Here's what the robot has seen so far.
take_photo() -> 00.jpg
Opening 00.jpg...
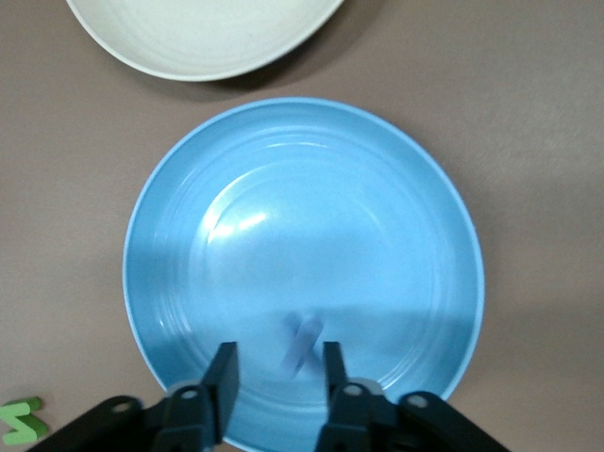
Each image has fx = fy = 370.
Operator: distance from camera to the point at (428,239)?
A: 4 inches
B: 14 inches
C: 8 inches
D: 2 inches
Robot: C
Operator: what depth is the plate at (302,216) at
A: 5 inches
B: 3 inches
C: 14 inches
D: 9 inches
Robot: D
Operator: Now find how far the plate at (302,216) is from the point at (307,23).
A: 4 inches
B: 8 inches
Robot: A
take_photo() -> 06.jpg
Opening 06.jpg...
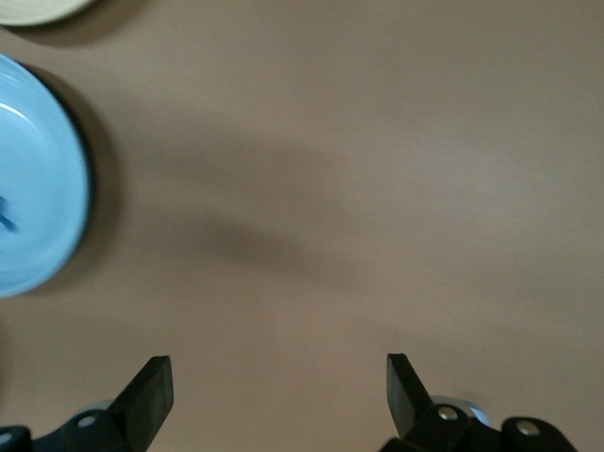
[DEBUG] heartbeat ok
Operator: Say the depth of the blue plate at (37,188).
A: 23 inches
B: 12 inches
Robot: B
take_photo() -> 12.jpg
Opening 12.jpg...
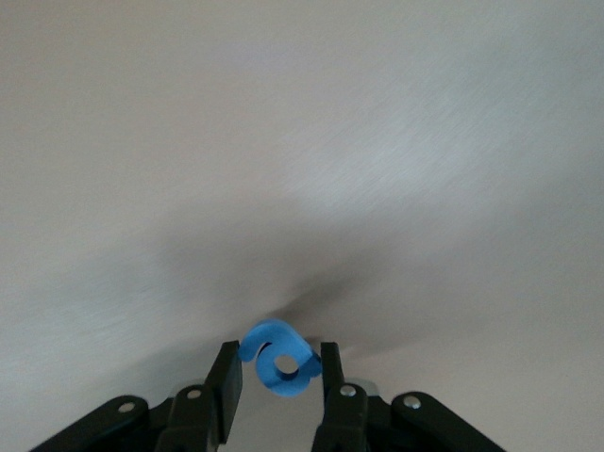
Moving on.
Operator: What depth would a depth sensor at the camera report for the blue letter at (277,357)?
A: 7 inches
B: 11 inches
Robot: A
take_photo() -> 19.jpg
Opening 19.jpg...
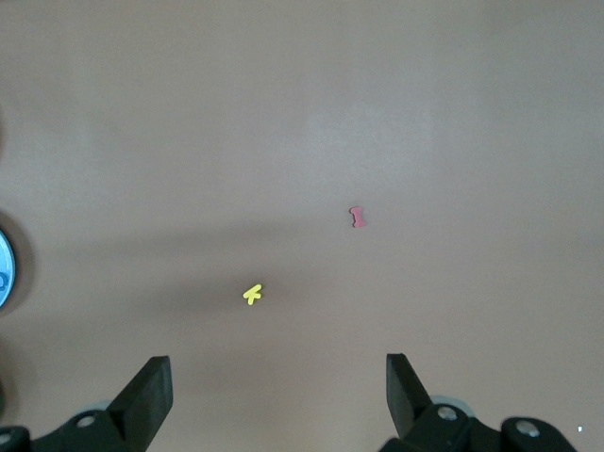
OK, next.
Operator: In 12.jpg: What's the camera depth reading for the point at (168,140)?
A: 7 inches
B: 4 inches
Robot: A
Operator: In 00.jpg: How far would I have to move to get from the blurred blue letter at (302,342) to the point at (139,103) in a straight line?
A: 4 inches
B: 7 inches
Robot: B
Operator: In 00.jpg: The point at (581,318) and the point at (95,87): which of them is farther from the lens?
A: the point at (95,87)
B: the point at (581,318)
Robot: A
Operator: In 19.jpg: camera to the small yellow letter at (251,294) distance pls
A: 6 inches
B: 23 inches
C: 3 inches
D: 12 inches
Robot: B
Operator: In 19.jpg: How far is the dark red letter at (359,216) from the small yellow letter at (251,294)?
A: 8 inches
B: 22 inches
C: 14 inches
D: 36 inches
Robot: A
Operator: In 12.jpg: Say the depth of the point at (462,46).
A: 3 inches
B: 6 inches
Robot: B
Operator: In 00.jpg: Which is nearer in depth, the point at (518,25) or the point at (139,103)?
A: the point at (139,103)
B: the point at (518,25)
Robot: B
